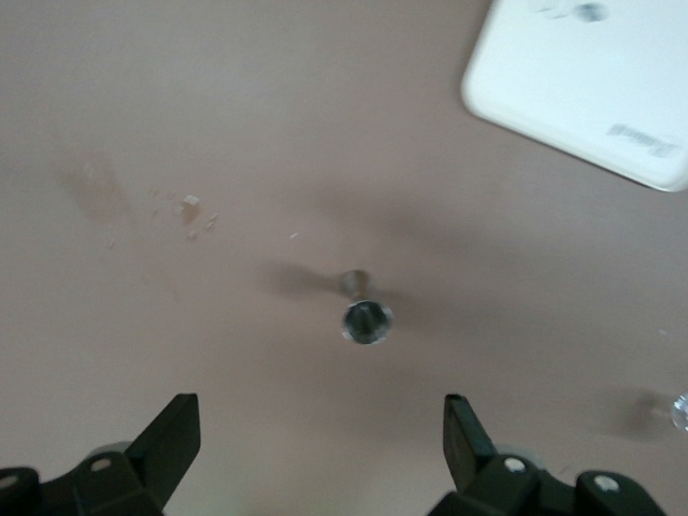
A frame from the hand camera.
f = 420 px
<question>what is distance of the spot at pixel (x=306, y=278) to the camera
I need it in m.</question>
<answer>0.511 m</answer>
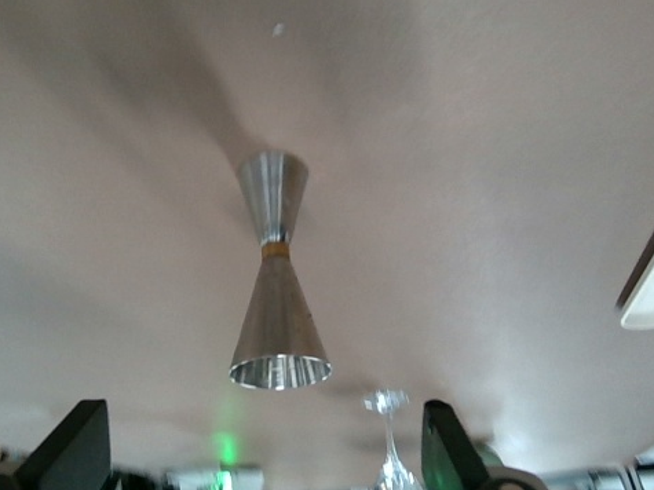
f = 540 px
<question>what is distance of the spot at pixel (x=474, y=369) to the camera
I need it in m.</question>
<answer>0.661 m</answer>
